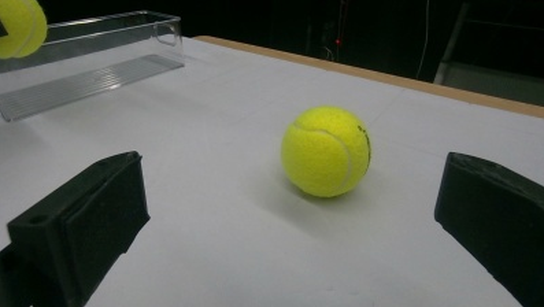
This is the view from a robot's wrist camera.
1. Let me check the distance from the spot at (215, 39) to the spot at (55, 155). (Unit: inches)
~18.9 inches
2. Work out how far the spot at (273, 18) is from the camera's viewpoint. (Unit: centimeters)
~143.3 centimeters
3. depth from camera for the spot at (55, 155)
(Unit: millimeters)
~268 millimeters
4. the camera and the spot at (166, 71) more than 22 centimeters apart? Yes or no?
yes
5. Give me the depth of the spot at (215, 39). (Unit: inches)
~26.2 inches
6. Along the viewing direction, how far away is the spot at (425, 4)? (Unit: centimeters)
~139.0 centimeters
